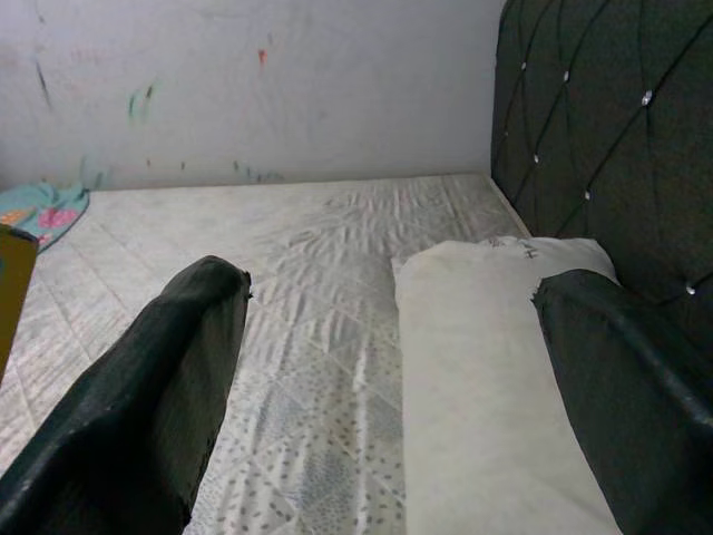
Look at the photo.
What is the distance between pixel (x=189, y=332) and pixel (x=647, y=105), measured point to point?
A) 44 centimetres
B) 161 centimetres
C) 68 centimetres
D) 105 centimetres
C) 68 centimetres
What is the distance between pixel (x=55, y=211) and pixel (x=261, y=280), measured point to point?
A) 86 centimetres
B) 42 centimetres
A) 86 centimetres
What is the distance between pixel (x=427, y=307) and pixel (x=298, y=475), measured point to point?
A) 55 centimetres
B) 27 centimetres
B) 27 centimetres
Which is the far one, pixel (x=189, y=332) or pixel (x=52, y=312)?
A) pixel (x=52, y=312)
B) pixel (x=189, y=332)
A) pixel (x=52, y=312)
